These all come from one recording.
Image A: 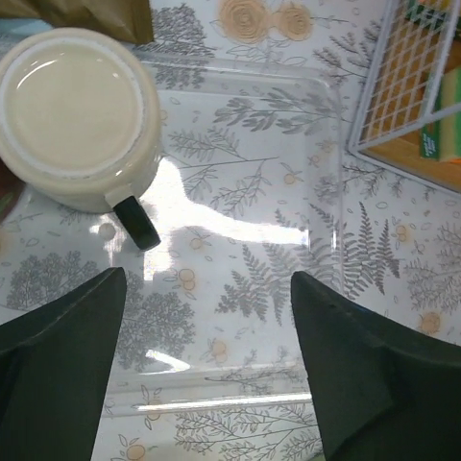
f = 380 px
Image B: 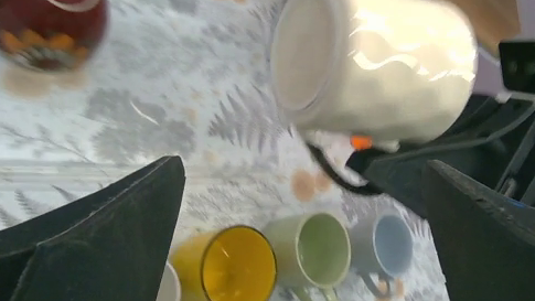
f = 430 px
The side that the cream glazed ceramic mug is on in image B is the right.
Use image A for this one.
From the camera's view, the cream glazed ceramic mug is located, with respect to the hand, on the left.
